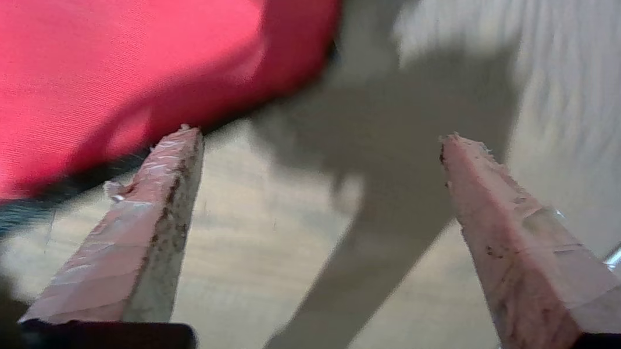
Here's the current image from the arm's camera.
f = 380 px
[request] I wonder if the spot at (463,341) is further away from the camera than the spot at (31,258). (Y/N)
[reply] Y
[request] Which of the spot at (431,200) and the spot at (431,92) is the camera farther from?
[reply] The spot at (431,200)
[request] How far into the scene is the spot at (455,249), counting from the camera? Give it in millimetres. No need to be exact.
[reply] Around 372 mm
